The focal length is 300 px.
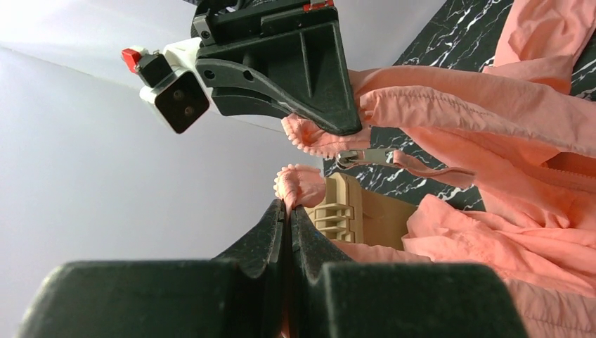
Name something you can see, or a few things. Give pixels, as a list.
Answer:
- metal zipper slider (360, 157)

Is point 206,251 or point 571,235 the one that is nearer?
point 571,235

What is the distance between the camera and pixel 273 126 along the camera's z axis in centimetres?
102.0

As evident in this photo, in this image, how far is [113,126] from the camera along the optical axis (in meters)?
0.799

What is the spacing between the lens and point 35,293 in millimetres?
566

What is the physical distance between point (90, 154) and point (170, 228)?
0.879ft

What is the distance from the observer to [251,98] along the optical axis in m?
0.216

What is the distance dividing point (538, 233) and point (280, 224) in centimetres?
37.2

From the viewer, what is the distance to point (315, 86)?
0.605ft

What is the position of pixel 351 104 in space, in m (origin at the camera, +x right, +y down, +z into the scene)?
(0.033, -0.037, 0.169)

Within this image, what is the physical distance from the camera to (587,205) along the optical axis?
0.303 m

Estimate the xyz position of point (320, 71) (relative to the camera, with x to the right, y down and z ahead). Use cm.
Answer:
(1.7, -6.3, 19.0)

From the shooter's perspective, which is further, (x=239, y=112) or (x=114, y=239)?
(x=114, y=239)

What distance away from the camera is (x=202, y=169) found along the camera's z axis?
85.1 cm

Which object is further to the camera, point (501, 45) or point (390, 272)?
point (501, 45)

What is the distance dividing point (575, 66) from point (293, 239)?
1.580 feet

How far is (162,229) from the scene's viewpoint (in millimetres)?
727

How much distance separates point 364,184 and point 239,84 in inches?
23.36
